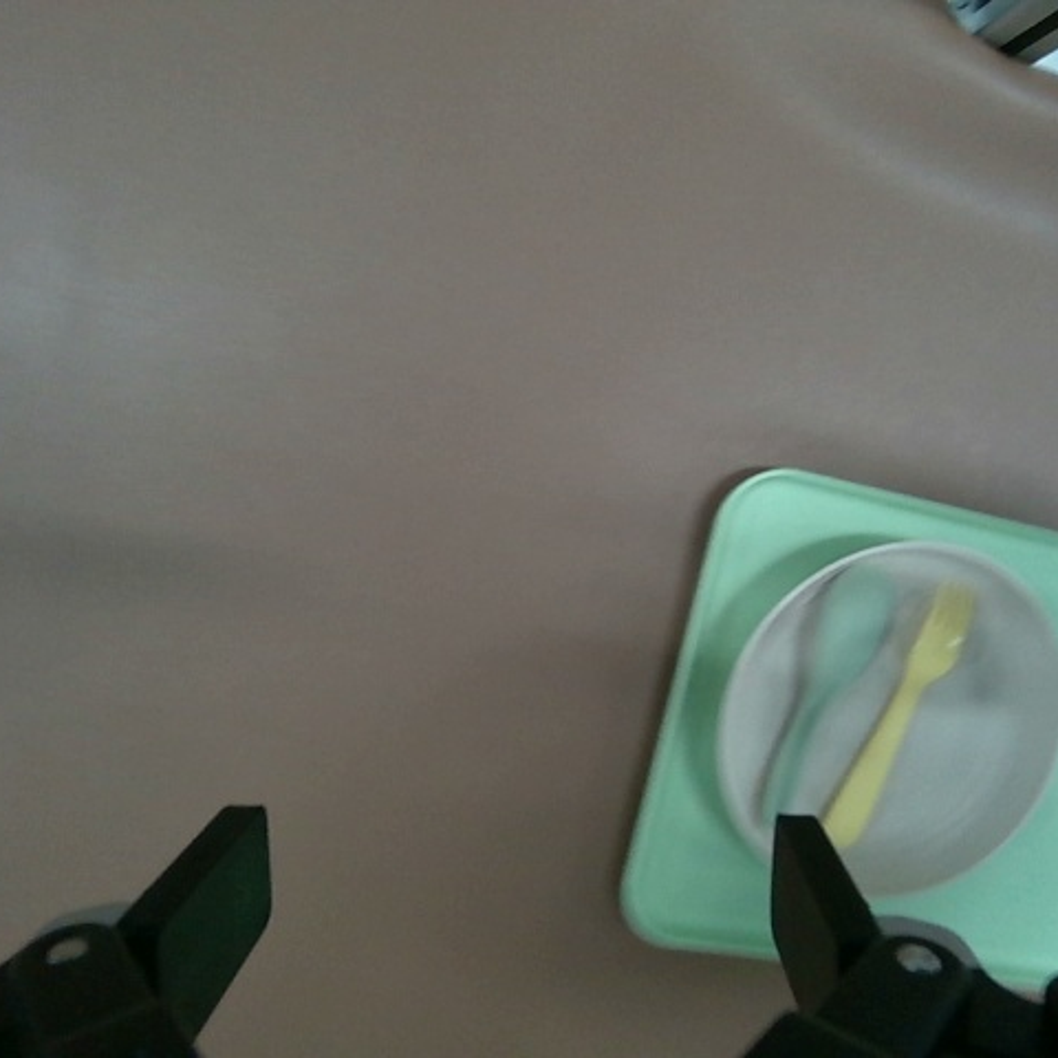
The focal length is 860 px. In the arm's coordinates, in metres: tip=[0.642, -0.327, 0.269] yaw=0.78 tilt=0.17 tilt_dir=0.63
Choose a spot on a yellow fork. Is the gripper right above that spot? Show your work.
Yellow fork: at (944, 633)
Spot straight below the gripper: (467, 605)
Error right in the image ≈ 0.250 m
Error up in the image ≈ -0.026 m
Image right, in the arm's axes = (cos(yaw), sin(yaw)) = (cos(0.78), sin(0.78)) = (0.711, 0.703)
Image up, in the arm's axes = (-sin(yaw), cos(yaw)) = (-0.703, 0.711)
Move = error right · image right + error up · image up = 0.250 · (0.711, 0.703) + (-0.026) · (-0.703, 0.711) = (0.196, 0.157) m
New position = tip + move = (0.642, -0.327) + (0.196, 0.157) = (0.838, -0.170) m
Length of the move = √(0.196² + 0.157²) = 0.251 m
Lined up (within 0.02 m)? 0.251 ≥ 0.02, so no
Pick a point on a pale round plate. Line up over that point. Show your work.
Pale round plate: at (977, 754)
Spot straight below the gripper: (467, 605)
Error right in the image ≈ 0.275 m
Error up in the image ≈ -0.096 m
Image right, in the arm's axes = (cos(yaw), sin(yaw)) = (cos(0.78), sin(0.78)) = (0.711, 0.703)
Image up, in the arm's axes = (-sin(yaw), cos(yaw)) = (-0.703, 0.711)
Move = error right · image right + error up · image up = 0.275 · (0.711, 0.703) + (-0.096) · (-0.703, 0.711) = (0.263, 0.125) m
New position = tip + move = (0.642, -0.327) + (0.263, 0.125) = (0.905, -0.202) m
Length of the move = √(0.263² + 0.125²) = 0.291 m
Lined up before the move (within 0.02 m)? 0.291 ≥ 0.02, so no
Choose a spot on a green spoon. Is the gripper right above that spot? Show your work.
Green spoon: at (849, 618)
Spot straight below the gripper: (467, 605)
Error right in the image ≈ 0.197 m
Error up in the image ≈ -0.014 m
Image right, in the arm's axes = (cos(yaw), sin(yaw)) = (cos(0.78), sin(0.78)) = (0.711, 0.703)
Image up, in the arm's axes = (-sin(yaw), cos(yaw)) = (-0.703, 0.711)
Move = error right · image right + error up · image up = 0.197 · (0.711, 0.703) + (-0.014) · (-0.703, 0.711) = (0.150, 0.129) m
New position = tip + move = (0.642, -0.327) + (0.150, 0.129) = (0.792, -0.198) m
Length of the move = √(0.150² + 0.129²) = 0.198 m
Lined up (within 0.02 m)? 0.198 ≥ 0.02, so no
